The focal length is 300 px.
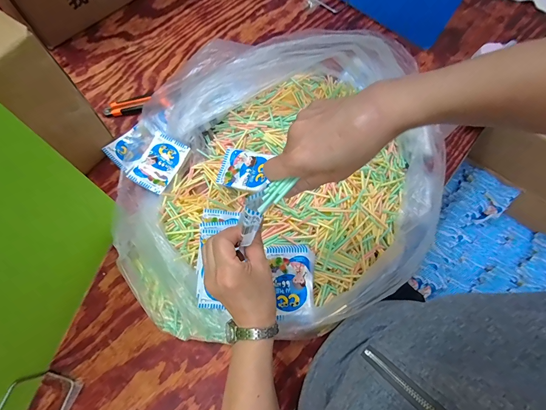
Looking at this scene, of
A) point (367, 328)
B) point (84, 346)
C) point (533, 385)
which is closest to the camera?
point (533, 385)

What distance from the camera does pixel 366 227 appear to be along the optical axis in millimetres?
502

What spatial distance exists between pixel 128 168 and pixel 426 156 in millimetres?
553

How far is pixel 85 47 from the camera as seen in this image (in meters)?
0.716

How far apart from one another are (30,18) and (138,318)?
26.51 inches

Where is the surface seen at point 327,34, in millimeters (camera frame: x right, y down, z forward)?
(92, -286, 501)

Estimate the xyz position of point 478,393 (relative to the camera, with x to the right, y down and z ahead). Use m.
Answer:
(0.130, 0.119, 0.189)

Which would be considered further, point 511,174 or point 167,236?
point 511,174

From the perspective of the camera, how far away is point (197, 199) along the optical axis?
547mm

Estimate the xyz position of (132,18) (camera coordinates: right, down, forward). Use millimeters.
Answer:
(-355, -473, 754)

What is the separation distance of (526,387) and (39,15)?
0.958 meters

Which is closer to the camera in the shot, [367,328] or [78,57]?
[367,328]

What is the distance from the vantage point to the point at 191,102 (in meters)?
0.561

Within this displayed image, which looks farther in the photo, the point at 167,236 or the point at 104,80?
the point at 104,80

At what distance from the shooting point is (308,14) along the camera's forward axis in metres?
0.805

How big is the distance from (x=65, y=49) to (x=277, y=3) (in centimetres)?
54.8

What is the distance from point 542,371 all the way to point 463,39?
2.931 feet

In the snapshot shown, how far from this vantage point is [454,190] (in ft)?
2.811

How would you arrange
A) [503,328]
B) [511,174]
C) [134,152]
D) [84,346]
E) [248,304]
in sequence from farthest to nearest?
1. [511,174]
2. [134,152]
3. [84,346]
4. [248,304]
5. [503,328]

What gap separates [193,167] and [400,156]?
39.6 centimetres

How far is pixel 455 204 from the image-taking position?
0.831 metres

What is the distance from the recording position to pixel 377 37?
485 mm

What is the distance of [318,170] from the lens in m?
0.258
